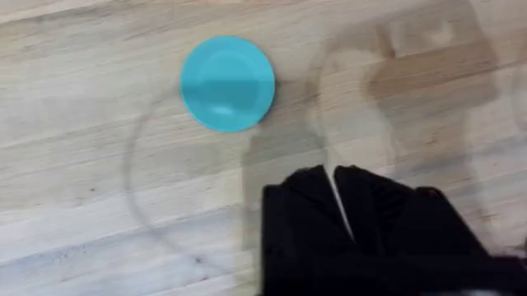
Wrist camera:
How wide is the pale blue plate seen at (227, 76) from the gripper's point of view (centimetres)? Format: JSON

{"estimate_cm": 11.5}

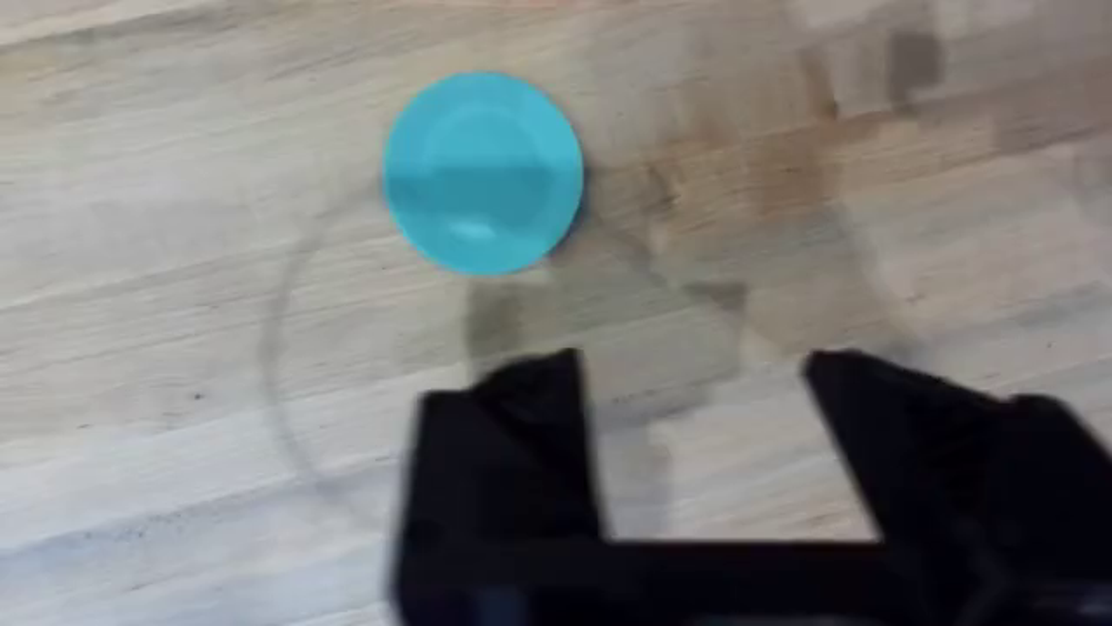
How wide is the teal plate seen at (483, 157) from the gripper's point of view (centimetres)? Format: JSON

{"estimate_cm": 11.5}

